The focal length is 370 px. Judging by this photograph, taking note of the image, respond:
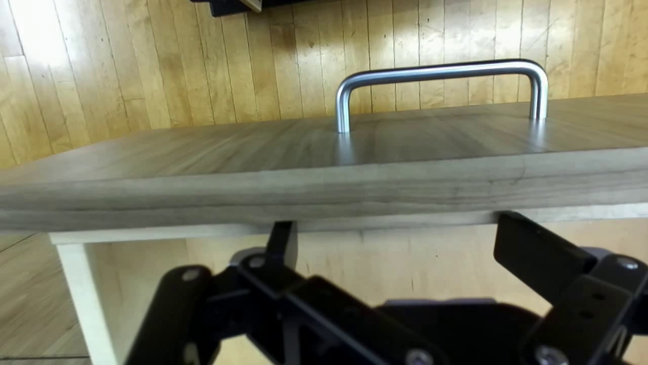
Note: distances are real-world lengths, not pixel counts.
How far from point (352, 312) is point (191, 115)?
0.92 m

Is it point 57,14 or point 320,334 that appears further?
point 57,14

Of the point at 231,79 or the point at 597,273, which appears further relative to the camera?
the point at 231,79

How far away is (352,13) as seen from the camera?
2.695 ft

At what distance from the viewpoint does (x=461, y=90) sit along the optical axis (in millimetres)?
851

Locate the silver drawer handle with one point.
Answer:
(440, 72)

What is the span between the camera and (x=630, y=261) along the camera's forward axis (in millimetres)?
117

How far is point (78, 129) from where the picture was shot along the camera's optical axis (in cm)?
94.8

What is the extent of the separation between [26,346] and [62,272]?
0.17m

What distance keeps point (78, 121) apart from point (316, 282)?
3.498ft

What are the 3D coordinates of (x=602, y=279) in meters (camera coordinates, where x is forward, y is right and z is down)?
(0.103, 0.076, 0.027)

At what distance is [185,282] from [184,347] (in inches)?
0.94

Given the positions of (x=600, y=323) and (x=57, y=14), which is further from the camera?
(x=57, y=14)

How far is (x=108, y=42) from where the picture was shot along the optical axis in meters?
0.88

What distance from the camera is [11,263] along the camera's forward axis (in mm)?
575

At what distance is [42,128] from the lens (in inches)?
37.48

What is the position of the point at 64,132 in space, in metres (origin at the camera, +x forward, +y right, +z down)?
(0.953, -0.672, -0.128)

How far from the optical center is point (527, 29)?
80.5cm
